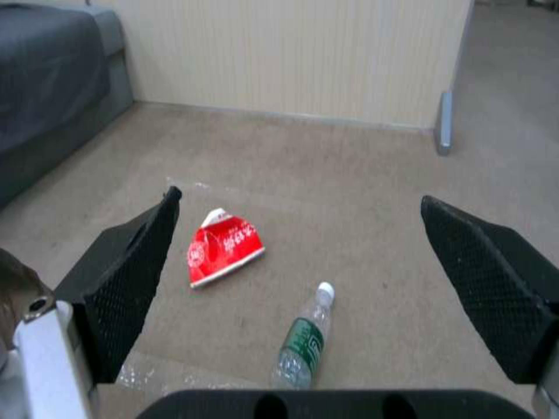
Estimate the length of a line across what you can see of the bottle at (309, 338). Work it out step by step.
Physical span ≈ 5.9 cm
Opposite edges: (288, 331), (324, 343)
Span in pixels = √((324 - 288)² + (343 - 331)²) = 38 px
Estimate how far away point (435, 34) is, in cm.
88.3
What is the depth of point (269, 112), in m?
1.119
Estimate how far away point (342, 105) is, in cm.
104.5
